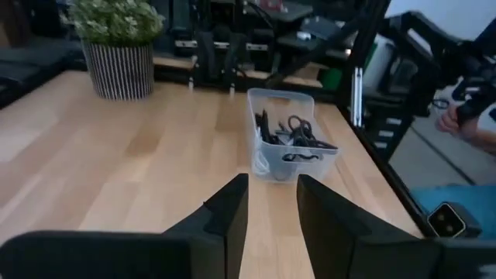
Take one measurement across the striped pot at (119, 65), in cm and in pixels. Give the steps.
Real size ≈ 11.2 cm
Edge pixels: (117, 47), (117, 99)
Size in pixels = 99 − 47 = 52 px
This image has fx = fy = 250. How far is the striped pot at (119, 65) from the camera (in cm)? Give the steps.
Distance = focal length × real size / size in pixels = 250 × 11.2 / 52 = 53.8 cm
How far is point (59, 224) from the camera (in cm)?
29.6
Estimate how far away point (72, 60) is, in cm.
65.0
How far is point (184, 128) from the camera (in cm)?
50.3
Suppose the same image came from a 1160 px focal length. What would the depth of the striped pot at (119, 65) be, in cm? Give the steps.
Distance = focal length × real size / size in pixels = 1160 × 11.2 / 52 = 249.8 cm
